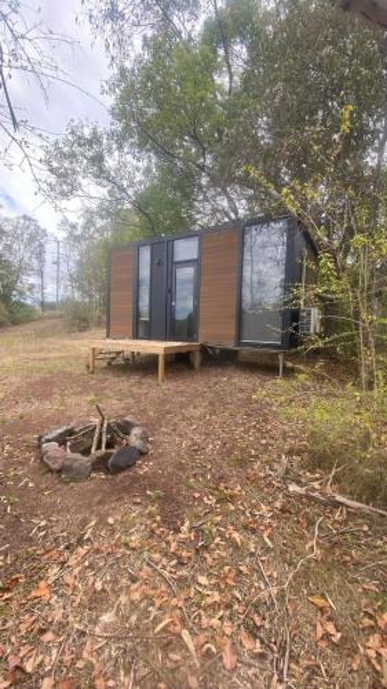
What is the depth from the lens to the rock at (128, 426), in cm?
364.5
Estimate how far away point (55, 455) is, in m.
3.025
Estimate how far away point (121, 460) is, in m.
2.979
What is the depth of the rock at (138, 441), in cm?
333.6
